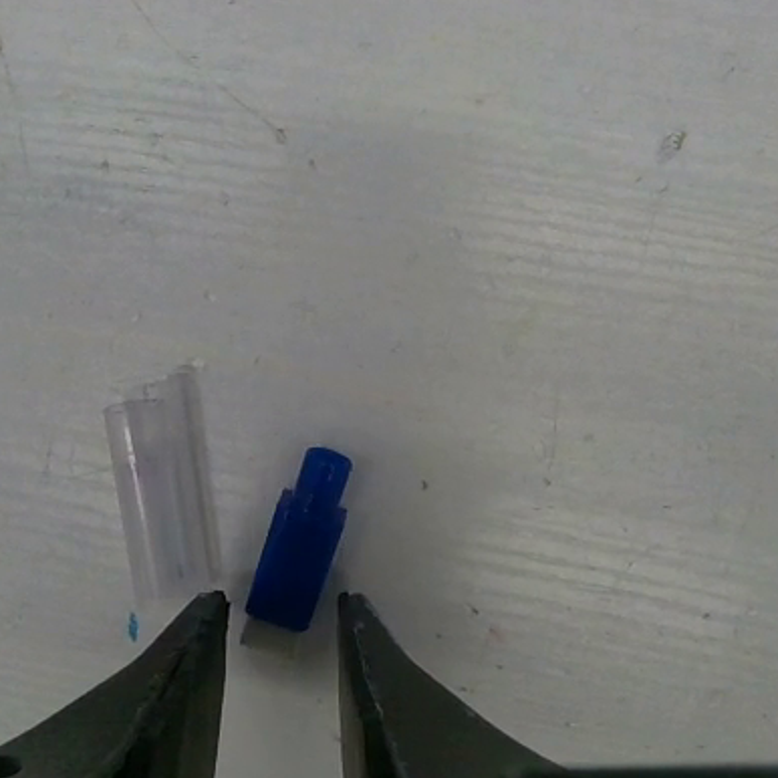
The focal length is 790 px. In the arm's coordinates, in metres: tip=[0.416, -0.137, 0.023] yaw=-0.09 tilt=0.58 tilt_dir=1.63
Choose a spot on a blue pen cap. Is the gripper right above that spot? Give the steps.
Blue pen cap: at (299, 543)
Where the gripper would land: (287, 602)
Error right in the picture ~ 0.002 m
Error up in the picture ~ 0.012 m
Picture right, in the arm's axes = (cos(yaw), sin(yaw)) = (cos(-0.09), sin(-0.09)) = (0.996, -0.090)
Picture up, in the arm's axes = (-sin(yaw), cos(yaw)) = (0.090, 0.996)
Move = error right * picture right + error up * picture up = 0.002 * (0.996, -0.090) + 0.012 * (0.090, 0.996) = (0.003, 0.012) m
Target = tip + move = (0.416, -0.137) + (0.003, 0.012) = (0.419, -0.125) m
Distance to move = sqrt(0.003**2 + 0.012**2) = 0.012 m
Lined up (within 0.02 m)? 0.012 < 0.02, so yes
